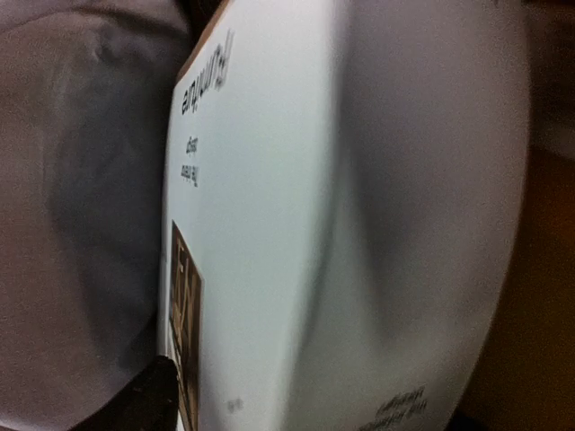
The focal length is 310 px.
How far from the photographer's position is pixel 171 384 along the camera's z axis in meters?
0.087

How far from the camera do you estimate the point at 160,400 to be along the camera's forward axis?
0.256ft

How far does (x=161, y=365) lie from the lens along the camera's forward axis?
3.31 inches

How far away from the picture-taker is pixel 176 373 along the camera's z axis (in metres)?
0.094

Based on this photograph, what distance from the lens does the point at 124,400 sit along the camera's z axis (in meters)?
0.063

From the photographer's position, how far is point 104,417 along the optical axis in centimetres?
5.4

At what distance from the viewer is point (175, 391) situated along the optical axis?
9.1cm
